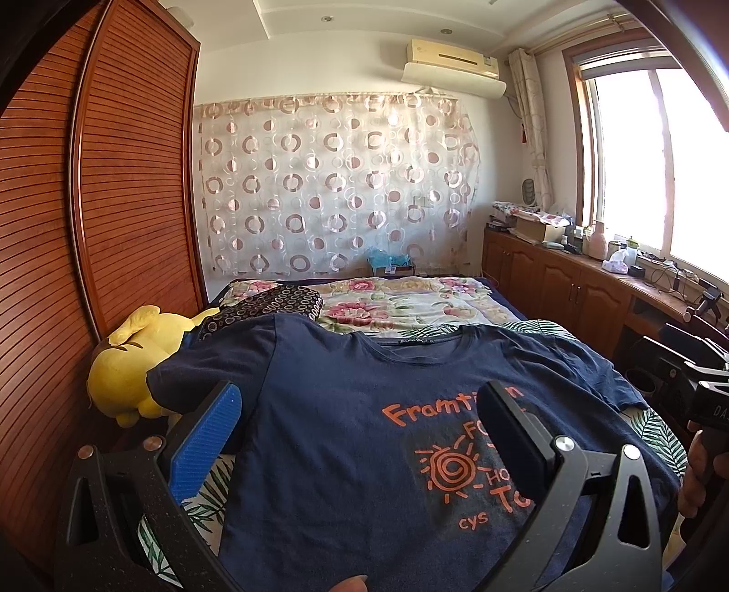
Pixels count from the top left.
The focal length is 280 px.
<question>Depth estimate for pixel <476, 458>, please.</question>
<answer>I'd say 240 mm.</answer>
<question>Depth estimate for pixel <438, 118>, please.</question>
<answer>I'd say 1749 mm.</answer>
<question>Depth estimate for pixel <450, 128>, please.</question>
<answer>I'd say 1782 mm.</answer>
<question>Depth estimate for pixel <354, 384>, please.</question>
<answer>I'd say 354 mm.</answer>
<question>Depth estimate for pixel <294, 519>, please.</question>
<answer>I'd say 185 mm.</answer>
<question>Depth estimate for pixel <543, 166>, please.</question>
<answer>I'd say 1603 mm.</answer>
